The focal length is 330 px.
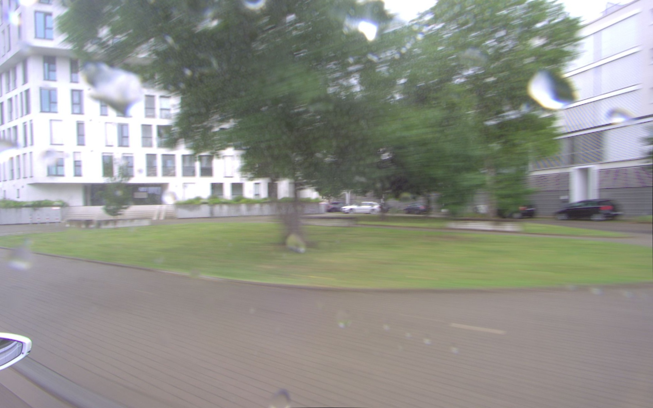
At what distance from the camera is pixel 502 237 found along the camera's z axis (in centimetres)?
1151

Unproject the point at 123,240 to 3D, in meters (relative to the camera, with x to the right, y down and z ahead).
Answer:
(-7.65, 1.11, 12.59)

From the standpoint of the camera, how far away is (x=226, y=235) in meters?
13.8

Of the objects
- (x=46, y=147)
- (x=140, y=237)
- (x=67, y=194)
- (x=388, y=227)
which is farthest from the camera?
(x=67, y=194)

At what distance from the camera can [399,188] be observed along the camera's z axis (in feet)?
80.5

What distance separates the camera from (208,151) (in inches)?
523

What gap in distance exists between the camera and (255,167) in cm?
835

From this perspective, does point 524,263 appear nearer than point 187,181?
Yes

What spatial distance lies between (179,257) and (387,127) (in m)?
5.92

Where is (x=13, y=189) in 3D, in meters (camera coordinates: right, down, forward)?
(-33.20, -2.08, 35.39)

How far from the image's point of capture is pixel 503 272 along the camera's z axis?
613 centimetres

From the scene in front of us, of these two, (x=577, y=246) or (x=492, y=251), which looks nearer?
(x=492, y=251)

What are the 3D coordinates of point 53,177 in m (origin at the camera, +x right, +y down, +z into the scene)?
(-26.31, -2.97, 32.13)

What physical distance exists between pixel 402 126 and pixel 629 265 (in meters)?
5.13

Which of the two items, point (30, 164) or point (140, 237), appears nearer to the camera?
point (140, 237)

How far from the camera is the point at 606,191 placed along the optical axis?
25989 mm

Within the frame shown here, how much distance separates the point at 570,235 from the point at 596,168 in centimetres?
1880

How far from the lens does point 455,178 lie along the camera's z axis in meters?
11.1

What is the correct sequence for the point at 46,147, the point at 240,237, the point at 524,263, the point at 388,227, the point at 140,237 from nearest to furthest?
the point at 524,263
the point at 240,237
the point at 140,237
the point at 388,227
the point at 46,147

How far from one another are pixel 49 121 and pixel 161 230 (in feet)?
83.3

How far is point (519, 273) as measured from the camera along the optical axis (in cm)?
601

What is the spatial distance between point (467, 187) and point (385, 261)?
4.69 meters

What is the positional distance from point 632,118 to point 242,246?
3126cm
